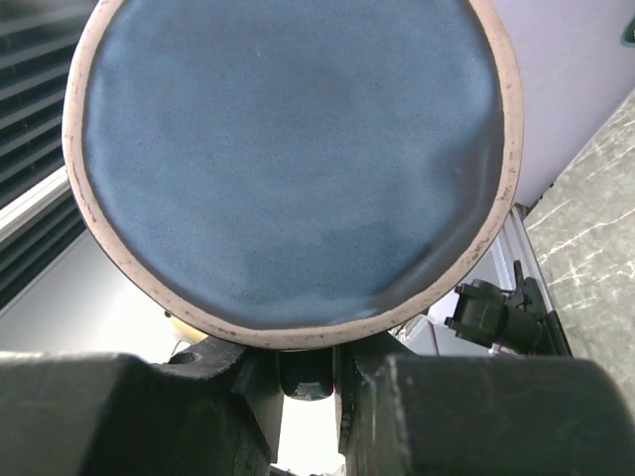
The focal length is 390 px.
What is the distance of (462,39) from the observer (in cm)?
7.8

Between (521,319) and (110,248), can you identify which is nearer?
(110,248)

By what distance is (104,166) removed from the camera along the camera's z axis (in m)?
0.080

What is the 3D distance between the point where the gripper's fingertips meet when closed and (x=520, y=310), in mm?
518

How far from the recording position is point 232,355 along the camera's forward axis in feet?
0.246

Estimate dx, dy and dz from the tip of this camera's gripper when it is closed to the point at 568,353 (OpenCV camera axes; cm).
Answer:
(32.7, 13.7, 36.2)

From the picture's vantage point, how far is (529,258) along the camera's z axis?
67.2cm

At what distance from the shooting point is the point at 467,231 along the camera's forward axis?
77 millimetres

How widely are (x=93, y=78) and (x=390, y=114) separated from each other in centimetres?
6.2

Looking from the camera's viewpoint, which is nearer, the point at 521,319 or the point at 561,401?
the point at 561,401

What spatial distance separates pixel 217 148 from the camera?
81mm

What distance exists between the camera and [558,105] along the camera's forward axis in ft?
2.133

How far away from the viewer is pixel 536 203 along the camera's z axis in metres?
0.752

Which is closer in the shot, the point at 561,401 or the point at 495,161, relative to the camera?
the point at 561,401

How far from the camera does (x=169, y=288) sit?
7.9 centimetres

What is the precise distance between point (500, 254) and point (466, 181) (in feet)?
2.472

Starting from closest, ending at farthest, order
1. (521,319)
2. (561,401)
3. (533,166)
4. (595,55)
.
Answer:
(561,401)
(521,319)
(595,55)
(533,166)

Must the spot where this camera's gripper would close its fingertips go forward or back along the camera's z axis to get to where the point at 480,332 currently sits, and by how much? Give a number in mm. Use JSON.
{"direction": "forward", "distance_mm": 385}

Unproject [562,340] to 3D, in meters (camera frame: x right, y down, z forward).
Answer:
(0.324, 0.143, 0.529)

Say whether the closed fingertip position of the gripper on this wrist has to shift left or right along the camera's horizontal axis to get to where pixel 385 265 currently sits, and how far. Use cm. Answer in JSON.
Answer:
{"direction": "right", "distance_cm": 1.7}

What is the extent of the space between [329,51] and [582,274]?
59.2 cm

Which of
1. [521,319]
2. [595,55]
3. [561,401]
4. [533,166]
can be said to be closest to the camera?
[561,401]

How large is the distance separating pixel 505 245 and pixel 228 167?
2.521 feet

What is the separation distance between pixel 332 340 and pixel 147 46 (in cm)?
7.3

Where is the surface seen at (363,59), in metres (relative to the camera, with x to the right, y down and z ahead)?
(0.008, -0.036, 0.080)

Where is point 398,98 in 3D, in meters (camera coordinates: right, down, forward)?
(0.015, -0.028, 0.079)
